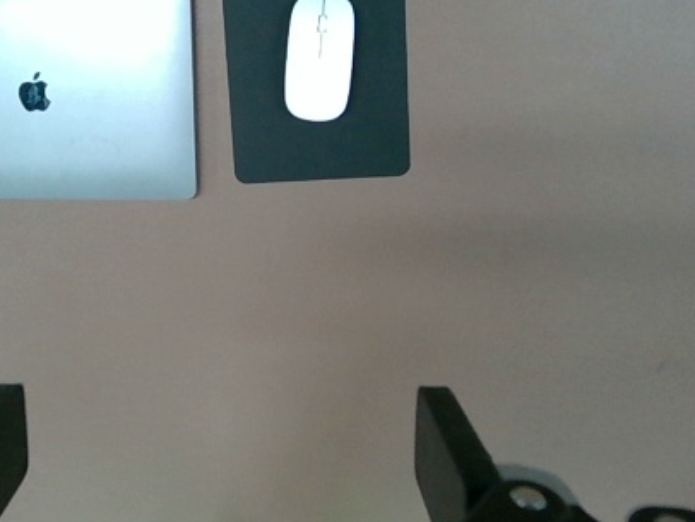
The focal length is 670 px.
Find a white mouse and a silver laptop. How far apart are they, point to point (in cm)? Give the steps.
White mouse: pixel (322, 17), depth ≈ 58.4 cm
Silver laptop: pixel (35, 86), depth ≈ 62.1 cm
Offset across the image ≈ 27.2 cm
Depth offset = 62.1 − 58.4 = 3.7 cm
Total distance = √(offset across the image² + depth offset²) = √(27.2² + 3.7²) = 27.5 cm
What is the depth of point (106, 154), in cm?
62.9
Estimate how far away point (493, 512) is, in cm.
10.2
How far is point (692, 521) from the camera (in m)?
0.095
